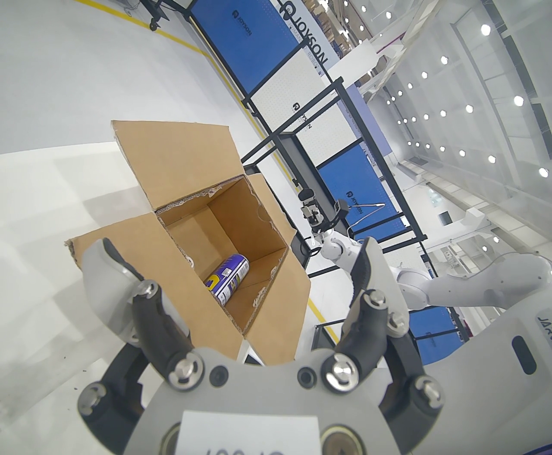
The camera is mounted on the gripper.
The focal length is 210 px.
- Range to the box at (186,171)? Report lengths in cm. Roughly is fine. Tell me briefly.
- 34 cm or so.
- Would the spot at pixel (134,15) be farther from the viewpoint than the can at (227,278)? Reply YES or NO.
- YES.
- what's the gap in depth from the spot at pixel (51,339) to the spot at pixel (437,243)
Report lengths in cm. Roughly is fine. Tell me briefly.
- It's 423 cm deeper.
- How far does the spot at pixel (199,298) lie from the point of view of this shot? Report lengths in cm. Roughly is fine. Tell me briefly.
- I'd estimate 28 cm.
- If you measured from the camera, would the spot at pixel (293,89) or the spot at pixel (478,183) be closer? Tell me briefly.
- Looks like the spot at pixel (293,89).
- Please tell me the depth of the spot at pixel (132,57) as seen from the camera. Report lengths in cm. Roughly is fine. Tell me briefly.
- Estimated at 157 cm.
